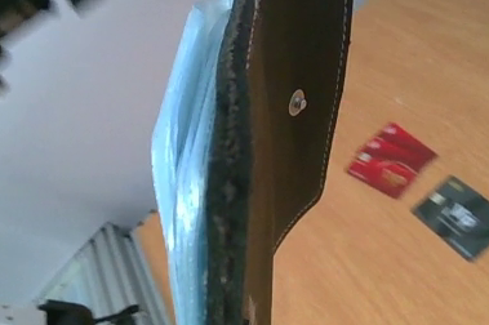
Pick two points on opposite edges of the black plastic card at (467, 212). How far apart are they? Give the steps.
Real size ≈ 5.4 cm
Endpoints: (445, 239), (482, 195)
Apparent size = √((482 - 445)² + (239 - 195)²) = 57 px
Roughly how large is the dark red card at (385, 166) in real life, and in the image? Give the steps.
Real size ≈ 6.9 cm
Endpoints: (369, 184), (412, 137)
Apparent size = √((412 - 369)² + (184 - 137)²) = 64 px
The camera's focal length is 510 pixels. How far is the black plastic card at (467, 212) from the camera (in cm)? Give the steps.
Depth = focal length × real size / apparent size = 510 × 5.4 / 57 = 48.3 cm
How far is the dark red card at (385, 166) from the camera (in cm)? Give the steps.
Depth = focal length × real size / apparent size = 510 × 6.9 / 64 = 55.0 cm
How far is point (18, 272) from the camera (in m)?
0.872
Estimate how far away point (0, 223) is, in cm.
81.2
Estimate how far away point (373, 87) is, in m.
0.637
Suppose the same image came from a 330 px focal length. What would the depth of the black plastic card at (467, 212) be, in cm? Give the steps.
Depth = focal length × real size / apparent size = 330 × 5.4 / 57 = 31.3 cm
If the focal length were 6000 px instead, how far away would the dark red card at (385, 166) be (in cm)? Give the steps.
Depth = focal length × real size / apparent size = 6000 × 6.9 / 64 = 646.9 cm
